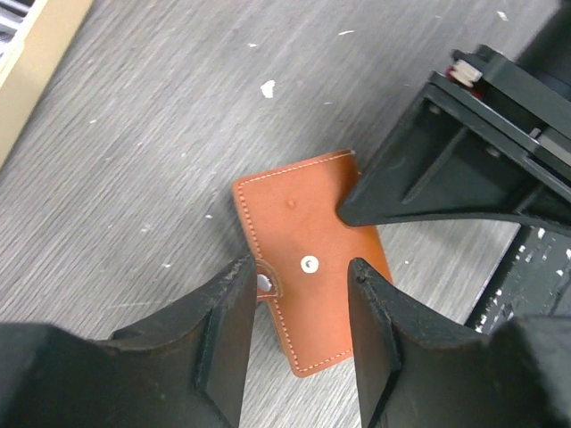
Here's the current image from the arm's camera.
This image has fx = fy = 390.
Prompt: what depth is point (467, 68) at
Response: 13.9 cm

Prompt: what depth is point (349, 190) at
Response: 20.6 cm

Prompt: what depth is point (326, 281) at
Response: 19.4 cm

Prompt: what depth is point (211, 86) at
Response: 22.2 cm

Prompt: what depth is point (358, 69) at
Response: 24.2 cm

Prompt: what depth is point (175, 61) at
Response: 21.9 cm

